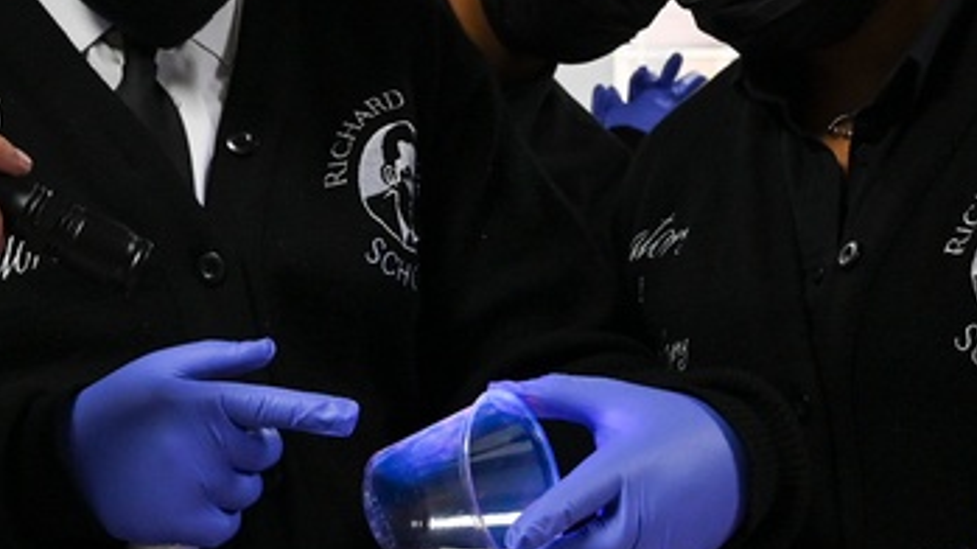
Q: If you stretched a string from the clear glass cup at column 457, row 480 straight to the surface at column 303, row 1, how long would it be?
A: 0.29 m
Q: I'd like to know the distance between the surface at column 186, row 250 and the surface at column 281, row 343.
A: 0.06 m
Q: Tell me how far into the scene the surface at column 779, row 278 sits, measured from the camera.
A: 1.35 m
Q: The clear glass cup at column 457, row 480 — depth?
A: 1.19 m
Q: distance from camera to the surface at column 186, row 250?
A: 1.25 m
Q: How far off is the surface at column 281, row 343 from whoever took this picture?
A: 1.26 m
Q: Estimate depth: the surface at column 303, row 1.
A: 1.35 m
